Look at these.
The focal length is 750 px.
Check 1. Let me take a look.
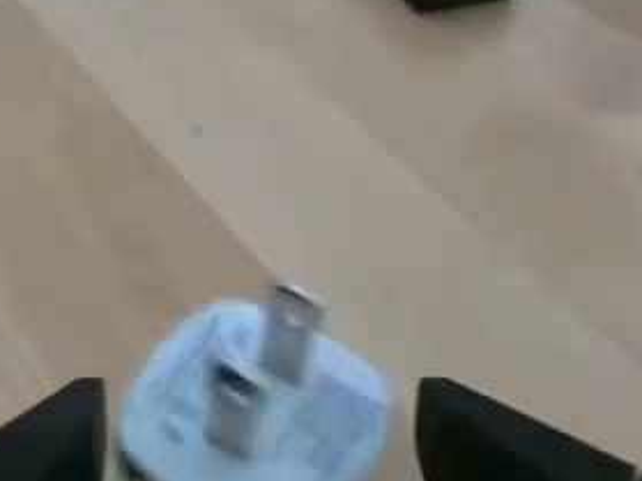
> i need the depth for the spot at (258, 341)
Looks like 3.7 inches.
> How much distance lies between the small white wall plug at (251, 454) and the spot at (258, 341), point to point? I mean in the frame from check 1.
Approximately 0.6 inches.
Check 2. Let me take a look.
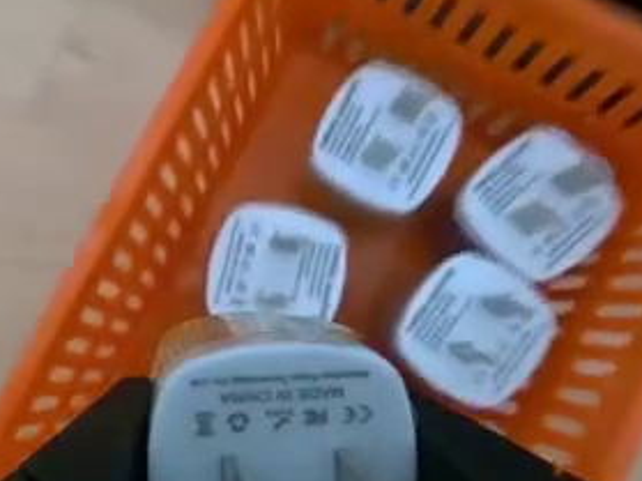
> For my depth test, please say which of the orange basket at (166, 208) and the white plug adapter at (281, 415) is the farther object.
The orange basket is the farther one.
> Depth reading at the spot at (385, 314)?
About 7.9 inches from the camera.
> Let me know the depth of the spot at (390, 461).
I'd say 3.4 inches.
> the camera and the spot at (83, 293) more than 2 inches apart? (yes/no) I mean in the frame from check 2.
yes
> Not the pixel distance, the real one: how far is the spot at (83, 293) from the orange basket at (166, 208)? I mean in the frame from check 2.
About 1.3 inches, straight-line.
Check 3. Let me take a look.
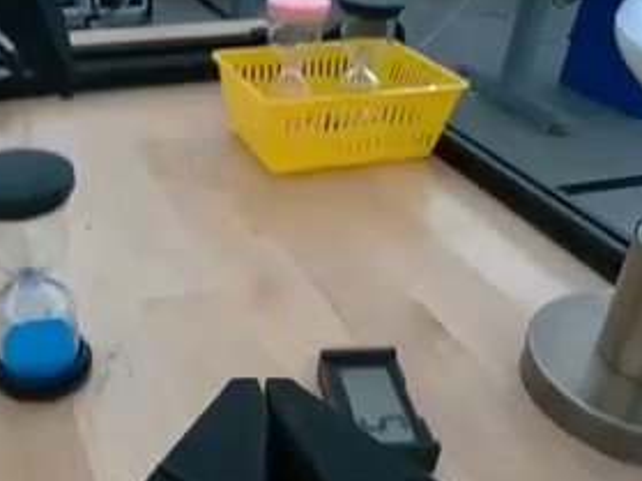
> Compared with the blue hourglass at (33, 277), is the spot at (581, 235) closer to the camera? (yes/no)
no
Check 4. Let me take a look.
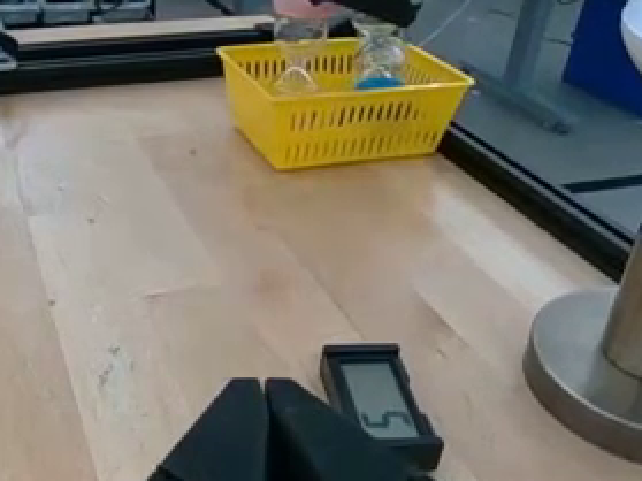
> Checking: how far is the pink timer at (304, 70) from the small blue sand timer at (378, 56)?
Somewhere around 2.2 inches.
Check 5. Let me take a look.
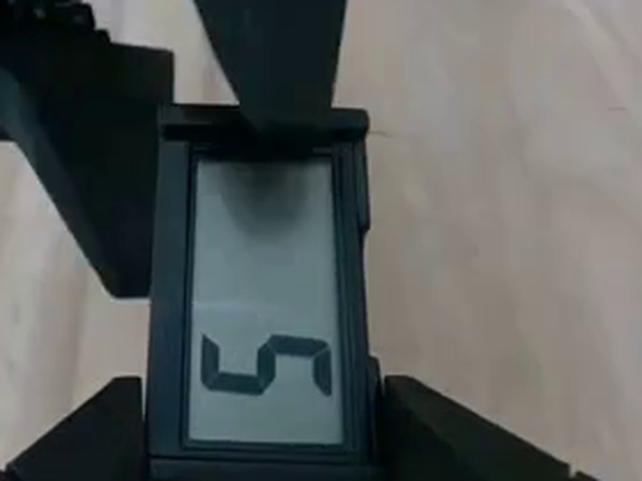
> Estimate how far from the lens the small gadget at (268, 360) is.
The camera is 4.1 inches from the small gadget at (268, 360).
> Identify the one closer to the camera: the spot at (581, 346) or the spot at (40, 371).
The spot at (581, 346), by the look of it.
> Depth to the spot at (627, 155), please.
I'd estimate 7.9 inches.
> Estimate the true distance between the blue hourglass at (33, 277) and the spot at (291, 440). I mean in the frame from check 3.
8.9 inches or so.
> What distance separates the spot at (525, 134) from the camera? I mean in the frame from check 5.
Roughly 8.5 inches.
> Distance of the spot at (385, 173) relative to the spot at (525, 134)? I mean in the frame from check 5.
Somewhere around 1.5 inches.
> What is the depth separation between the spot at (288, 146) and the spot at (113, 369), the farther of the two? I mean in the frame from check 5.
3.9 inches farther.
